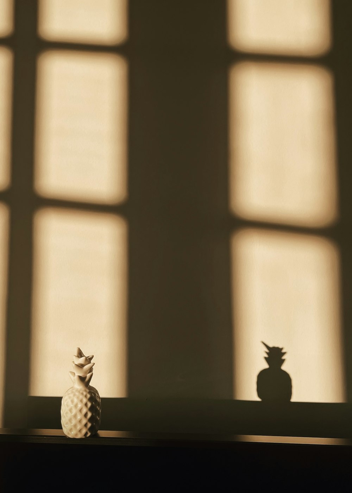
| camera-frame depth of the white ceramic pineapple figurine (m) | 1.20 |
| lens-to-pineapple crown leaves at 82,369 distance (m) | 1.21 |
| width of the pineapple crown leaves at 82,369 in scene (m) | 0.04 |
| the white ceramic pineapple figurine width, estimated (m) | 0.06 |
